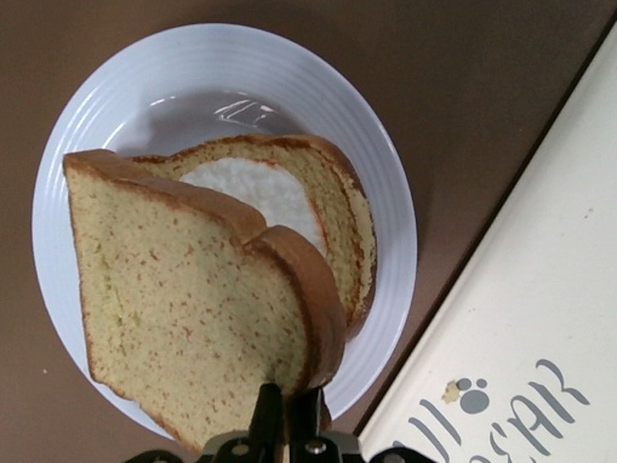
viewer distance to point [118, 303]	7.8 inches.
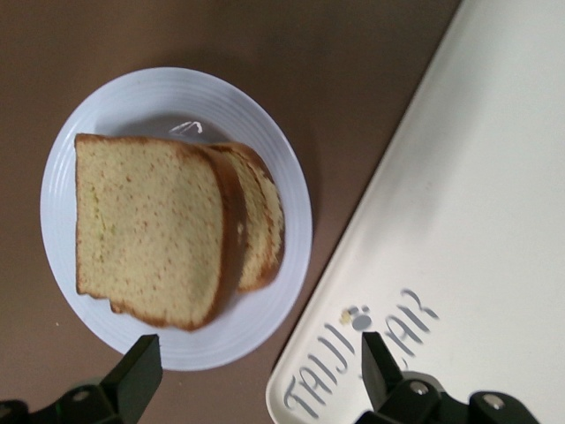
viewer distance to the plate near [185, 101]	9.4 inches.
